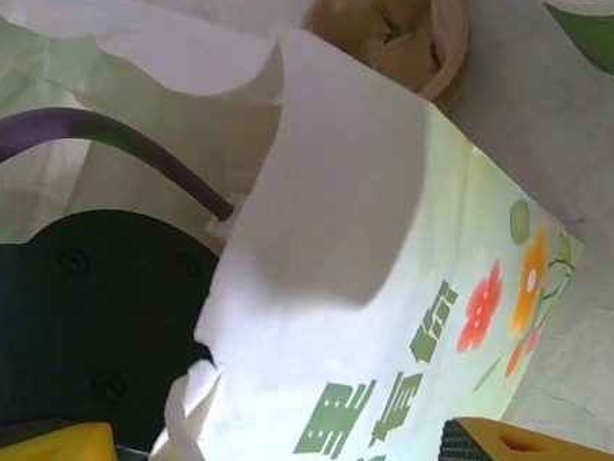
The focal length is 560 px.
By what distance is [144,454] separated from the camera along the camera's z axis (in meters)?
0.094

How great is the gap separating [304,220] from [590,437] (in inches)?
9.51

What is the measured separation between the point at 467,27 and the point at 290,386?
0.238 meters

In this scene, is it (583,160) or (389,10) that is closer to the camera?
(583,160)

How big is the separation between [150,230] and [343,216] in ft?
0.149

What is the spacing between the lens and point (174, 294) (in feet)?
0.394

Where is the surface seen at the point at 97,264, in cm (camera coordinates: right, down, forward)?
(-4.3, 0.7, 11.2)

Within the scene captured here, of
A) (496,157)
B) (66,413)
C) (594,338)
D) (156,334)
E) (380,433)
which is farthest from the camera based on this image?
(496,157)

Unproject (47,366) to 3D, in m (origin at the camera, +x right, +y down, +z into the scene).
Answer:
(-0.044, 0.023, 0.093)

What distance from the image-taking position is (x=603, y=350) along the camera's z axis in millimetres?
281

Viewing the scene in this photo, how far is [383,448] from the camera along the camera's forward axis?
0.160 meters

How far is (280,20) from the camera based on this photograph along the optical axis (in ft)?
1.456

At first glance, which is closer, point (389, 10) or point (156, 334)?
point (156, 334)

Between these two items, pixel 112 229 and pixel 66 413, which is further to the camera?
pixel 112 229

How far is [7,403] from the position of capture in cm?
8.5

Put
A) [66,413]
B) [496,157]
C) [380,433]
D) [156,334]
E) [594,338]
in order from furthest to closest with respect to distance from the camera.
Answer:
[496,157] → [594,338] → [380,433] → [156,334] → [66,413]

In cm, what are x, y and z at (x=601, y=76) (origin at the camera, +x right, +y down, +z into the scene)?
(15.4, -8.1, 30.3)

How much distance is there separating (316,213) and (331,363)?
0.112ft

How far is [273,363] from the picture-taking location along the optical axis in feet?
0.351

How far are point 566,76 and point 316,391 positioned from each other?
266 millimetres

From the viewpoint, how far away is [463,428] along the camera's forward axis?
0.084 meters

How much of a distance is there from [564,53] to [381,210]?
25.0 centimetres

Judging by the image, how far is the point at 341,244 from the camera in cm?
11.5
